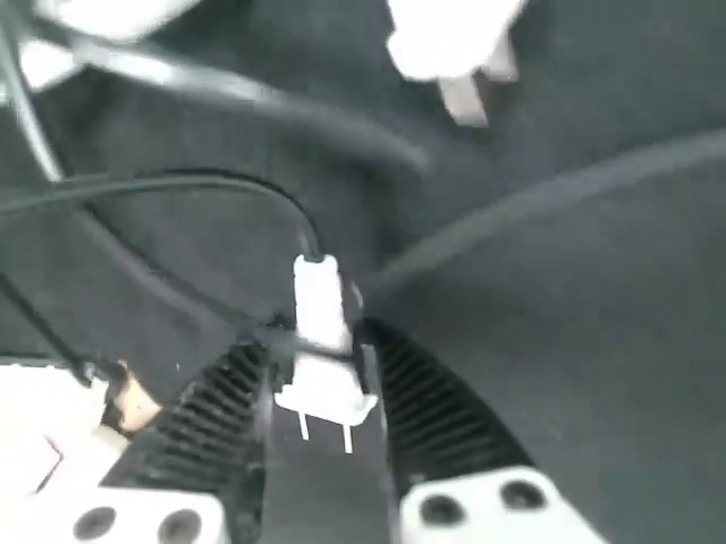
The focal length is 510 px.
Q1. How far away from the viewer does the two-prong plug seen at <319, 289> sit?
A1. 119 mm from the camera.

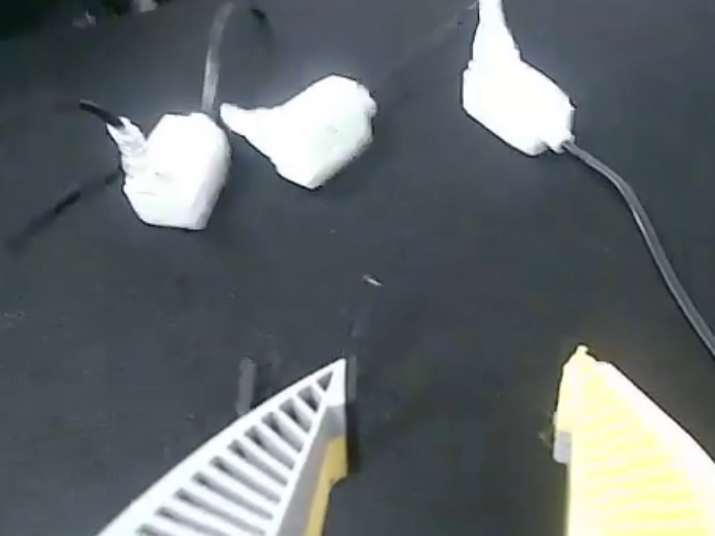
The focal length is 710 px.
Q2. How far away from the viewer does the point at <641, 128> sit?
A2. 344 mm from the camera.

